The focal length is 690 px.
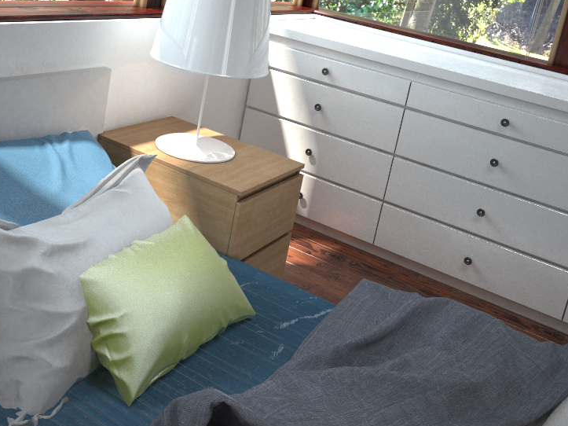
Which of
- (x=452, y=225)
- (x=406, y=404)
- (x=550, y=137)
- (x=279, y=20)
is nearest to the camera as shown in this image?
(x=406, y=404)

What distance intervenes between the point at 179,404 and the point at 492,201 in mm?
1883

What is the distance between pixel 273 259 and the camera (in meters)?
2.48

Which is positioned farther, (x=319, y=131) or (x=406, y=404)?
(x=319, y=131)

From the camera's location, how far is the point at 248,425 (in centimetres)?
121

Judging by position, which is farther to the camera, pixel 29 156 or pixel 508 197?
pixel 508 197

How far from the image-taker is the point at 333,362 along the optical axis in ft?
5.09

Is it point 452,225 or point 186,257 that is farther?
point 452,225

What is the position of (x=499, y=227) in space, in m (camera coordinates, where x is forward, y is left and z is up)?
(2.80, -0.84, -0.05)

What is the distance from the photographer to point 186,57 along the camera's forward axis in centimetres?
207

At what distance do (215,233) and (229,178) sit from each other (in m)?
0.18

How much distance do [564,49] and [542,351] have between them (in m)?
1.86

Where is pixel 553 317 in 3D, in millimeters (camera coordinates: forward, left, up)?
(2829, -1040, -391)

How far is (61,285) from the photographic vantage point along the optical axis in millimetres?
1488

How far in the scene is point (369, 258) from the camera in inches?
122

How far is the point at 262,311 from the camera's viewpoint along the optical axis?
1926 millimetres

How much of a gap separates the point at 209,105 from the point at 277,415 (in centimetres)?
186

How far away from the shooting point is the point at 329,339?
1678mm

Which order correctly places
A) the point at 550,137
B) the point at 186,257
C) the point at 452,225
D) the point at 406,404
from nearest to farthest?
1. the point at 406,404
2. the point at 186,257
3. the point at 550,137
4. the point at 452,225

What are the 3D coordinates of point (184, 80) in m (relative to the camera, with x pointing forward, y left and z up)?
(2.72, 0.40, 0.53)

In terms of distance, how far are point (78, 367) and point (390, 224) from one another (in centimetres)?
178

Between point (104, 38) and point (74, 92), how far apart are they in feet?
0.73

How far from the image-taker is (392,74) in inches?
112
